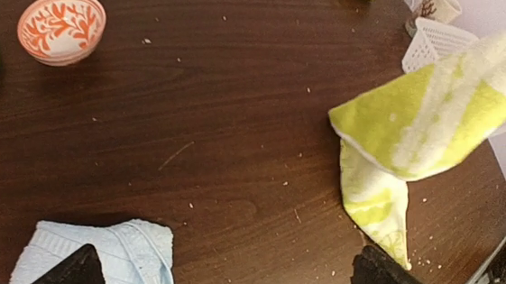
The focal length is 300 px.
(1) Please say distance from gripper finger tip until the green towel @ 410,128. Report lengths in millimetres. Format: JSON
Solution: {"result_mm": 261}
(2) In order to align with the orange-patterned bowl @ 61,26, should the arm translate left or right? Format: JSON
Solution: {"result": "left"}
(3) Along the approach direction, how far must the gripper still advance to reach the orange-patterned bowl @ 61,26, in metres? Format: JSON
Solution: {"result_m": 0.319}
